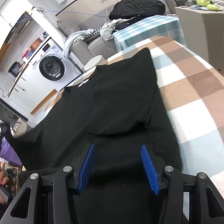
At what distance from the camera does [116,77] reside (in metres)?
0.35

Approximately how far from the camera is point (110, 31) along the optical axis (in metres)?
1.32

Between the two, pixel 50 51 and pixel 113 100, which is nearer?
pixel 113 100

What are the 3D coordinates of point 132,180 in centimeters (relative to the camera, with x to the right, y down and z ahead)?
(3.0, 10.6, 16.0)

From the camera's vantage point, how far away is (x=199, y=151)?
0.454 feet

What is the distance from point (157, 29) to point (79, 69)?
1.63 metres

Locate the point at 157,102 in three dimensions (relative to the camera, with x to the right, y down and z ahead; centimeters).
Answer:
(8.8, -2.0, 22.0)

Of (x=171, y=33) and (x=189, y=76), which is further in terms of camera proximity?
(x=171, y=33)

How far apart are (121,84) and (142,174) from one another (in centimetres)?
23.4

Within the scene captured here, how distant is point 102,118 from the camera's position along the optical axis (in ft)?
0.89

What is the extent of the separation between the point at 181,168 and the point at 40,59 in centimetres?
244.6

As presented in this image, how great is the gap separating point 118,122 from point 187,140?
0.456ft

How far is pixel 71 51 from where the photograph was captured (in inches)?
61.08

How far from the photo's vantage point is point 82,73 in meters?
2.15

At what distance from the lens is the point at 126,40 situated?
2.929ft

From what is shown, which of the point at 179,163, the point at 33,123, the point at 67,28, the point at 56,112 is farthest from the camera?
the point at 33,123

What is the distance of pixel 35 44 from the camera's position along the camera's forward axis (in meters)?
1.67
